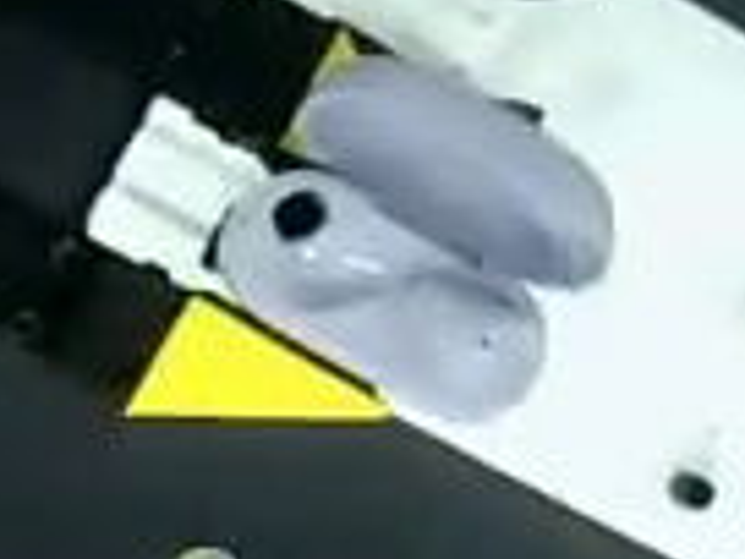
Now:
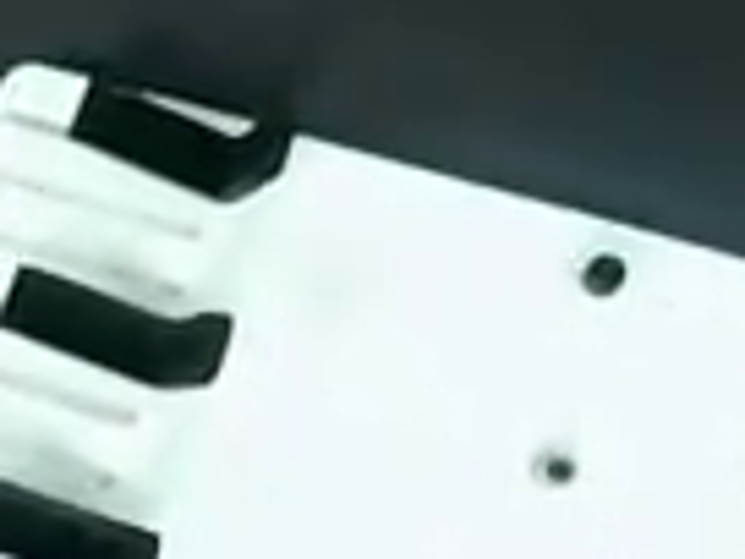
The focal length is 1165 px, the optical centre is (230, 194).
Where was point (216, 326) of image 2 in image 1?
[516, 114]
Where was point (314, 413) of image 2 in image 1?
hidden
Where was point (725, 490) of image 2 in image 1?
out of view
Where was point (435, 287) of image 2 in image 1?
[697, 121]
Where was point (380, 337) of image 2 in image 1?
[643, 156]
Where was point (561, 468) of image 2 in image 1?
out of view
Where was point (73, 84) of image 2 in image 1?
out of view
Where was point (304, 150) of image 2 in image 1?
out of view
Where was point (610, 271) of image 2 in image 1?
out of view
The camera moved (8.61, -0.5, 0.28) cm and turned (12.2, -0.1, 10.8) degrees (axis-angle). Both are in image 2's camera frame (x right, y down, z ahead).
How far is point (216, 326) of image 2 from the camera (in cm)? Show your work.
In image 1: (516, 114)
Lens distortion: too large to triangulate
Estimated depth ~ 30.6 cm
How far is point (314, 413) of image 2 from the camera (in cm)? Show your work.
In image 1: hidden, so can't triangulate
Estimated depth ~ 33.0 cm
